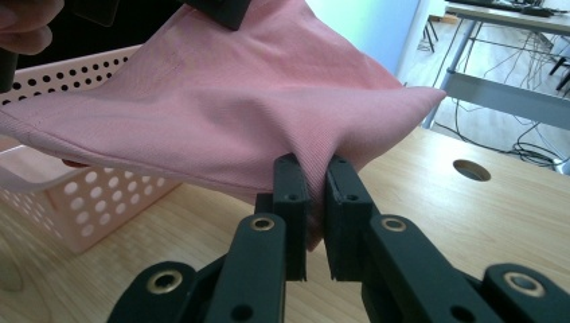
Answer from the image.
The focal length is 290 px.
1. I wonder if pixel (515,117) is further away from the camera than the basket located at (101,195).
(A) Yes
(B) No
A
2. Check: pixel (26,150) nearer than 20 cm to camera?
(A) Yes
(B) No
B
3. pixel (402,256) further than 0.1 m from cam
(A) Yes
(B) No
B
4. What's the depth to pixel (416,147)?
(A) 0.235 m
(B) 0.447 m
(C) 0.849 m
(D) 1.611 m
B
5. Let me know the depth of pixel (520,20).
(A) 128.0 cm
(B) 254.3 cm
A
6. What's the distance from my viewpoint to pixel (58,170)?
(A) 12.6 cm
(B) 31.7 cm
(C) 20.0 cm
B
